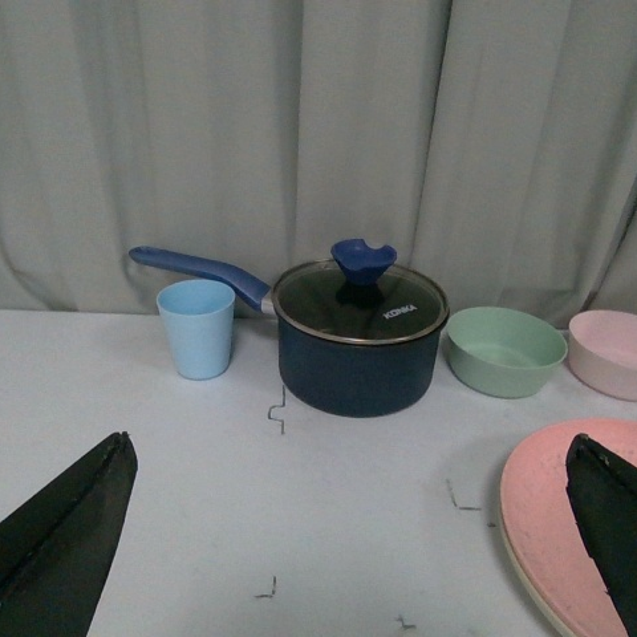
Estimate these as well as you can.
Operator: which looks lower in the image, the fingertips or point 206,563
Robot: point 206,563
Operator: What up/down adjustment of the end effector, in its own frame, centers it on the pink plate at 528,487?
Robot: down 10 inches
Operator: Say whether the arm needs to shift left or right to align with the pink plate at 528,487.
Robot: right
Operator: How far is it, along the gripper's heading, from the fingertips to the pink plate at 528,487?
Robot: around 8 inches
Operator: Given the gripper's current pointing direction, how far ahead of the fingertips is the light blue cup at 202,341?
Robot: around 14 inches
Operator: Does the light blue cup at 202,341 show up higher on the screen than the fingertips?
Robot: yes
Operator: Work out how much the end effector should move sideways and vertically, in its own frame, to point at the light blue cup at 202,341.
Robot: left 4 inches; down 8 inches
